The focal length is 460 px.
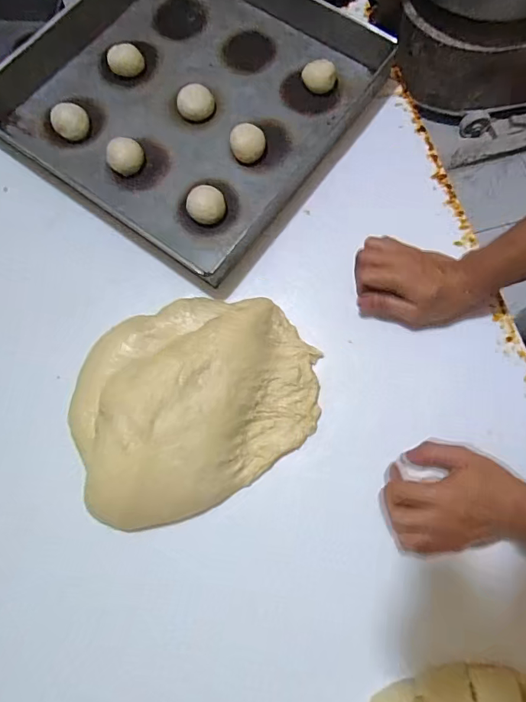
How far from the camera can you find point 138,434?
1.564 feet

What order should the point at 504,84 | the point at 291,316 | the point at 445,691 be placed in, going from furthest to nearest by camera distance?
the point at 504,84 > the point at 291,316 > the point at 445,691

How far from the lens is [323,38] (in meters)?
0.624

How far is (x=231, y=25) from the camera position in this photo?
64.7 centimetres

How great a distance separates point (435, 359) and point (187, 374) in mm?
290

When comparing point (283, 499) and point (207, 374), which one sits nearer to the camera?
point (207, 374)

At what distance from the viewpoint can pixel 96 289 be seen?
619mm

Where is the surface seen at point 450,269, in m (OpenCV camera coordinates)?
(0.206, -0.090, 0.485)

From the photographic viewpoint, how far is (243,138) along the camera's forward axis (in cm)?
58.2

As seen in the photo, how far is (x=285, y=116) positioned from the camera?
0.617m

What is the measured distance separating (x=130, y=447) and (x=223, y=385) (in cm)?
10.7

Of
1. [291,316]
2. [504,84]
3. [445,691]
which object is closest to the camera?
[445,691]

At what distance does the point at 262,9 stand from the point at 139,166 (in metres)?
0.314

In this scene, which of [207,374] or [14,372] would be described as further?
[14,372]

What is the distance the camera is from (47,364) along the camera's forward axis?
0.613 meters

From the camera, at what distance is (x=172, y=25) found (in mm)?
660

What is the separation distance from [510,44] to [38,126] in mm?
1298

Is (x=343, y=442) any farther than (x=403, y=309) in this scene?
Yes

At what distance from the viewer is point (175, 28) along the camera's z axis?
66.1 cm

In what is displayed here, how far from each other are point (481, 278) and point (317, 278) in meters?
0.193

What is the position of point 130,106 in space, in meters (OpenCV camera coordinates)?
(-0.182, -0.341, 0.631)

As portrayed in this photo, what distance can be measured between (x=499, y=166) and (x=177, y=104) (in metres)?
1.266

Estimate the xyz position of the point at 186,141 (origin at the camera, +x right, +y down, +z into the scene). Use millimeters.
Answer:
(-102, -286, 611)
